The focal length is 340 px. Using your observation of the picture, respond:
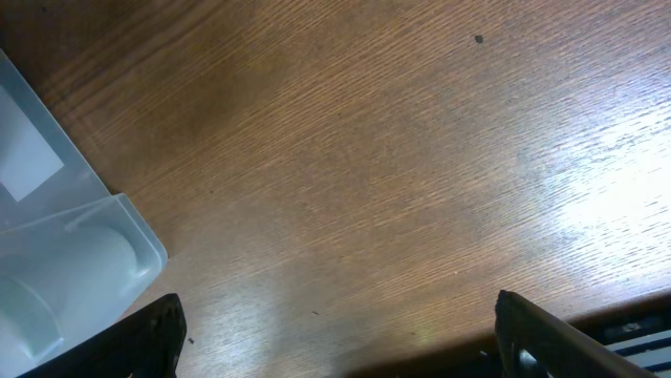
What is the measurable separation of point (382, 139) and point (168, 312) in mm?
175

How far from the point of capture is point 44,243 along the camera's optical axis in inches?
8.59

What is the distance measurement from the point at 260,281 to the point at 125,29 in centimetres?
21.4

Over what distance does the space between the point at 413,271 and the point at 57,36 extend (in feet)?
1.035

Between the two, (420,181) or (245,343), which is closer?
(420,181)

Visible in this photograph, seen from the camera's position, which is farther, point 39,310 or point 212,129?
point 212,129

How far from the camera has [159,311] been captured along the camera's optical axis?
8.4cm

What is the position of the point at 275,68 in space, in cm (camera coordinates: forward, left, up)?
(22.8, 3.8, 8.0)

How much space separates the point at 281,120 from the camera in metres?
0.238

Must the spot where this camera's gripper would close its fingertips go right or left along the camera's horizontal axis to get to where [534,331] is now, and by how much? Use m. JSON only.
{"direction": "right", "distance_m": 0.044}

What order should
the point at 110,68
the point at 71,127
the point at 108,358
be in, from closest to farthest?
the point at 108,358
the point at 110,68
the point at 71,127

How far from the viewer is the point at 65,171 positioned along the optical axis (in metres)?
0.280

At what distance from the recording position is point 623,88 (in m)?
0.198

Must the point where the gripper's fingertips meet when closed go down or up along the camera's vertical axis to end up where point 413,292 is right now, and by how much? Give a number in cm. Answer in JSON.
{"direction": "down", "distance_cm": 4.7}

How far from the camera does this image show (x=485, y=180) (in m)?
0.228

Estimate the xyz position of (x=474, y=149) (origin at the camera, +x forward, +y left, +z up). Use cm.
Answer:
(22.3, -9.3, 2.5)

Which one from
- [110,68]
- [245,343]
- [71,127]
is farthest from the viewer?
[245,343]

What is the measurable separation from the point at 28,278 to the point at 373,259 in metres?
0.219

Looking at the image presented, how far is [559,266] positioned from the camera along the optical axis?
0.239 meters

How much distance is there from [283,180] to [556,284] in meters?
0.212

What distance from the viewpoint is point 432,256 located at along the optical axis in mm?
252

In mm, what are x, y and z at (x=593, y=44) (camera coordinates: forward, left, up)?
(193, -150, 82)

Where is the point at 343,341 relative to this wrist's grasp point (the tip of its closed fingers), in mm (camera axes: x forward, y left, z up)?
(197, -10, -98)

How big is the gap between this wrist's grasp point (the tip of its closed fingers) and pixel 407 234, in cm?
16.5

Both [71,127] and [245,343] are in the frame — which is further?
[245,343]

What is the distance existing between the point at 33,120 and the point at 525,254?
39.1cm

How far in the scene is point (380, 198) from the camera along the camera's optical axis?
0.803 ft
